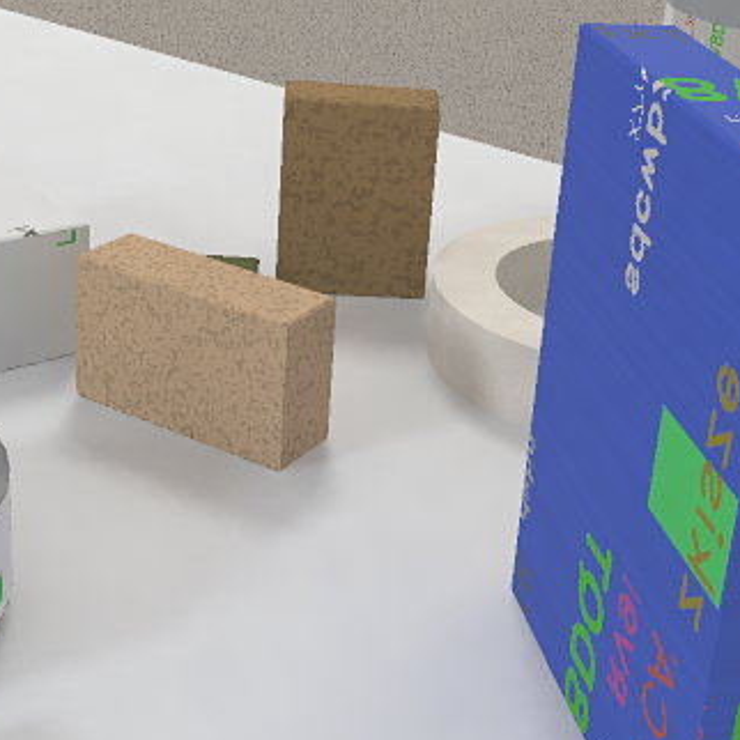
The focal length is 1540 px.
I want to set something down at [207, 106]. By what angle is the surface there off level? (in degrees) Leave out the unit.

0

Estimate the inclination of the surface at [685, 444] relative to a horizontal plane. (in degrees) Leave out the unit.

90

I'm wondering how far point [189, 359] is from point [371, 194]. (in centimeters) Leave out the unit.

10.7

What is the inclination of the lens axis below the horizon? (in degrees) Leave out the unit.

27

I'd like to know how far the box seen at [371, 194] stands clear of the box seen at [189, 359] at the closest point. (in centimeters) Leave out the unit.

6.9

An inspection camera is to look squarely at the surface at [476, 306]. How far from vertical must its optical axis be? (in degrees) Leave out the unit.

1

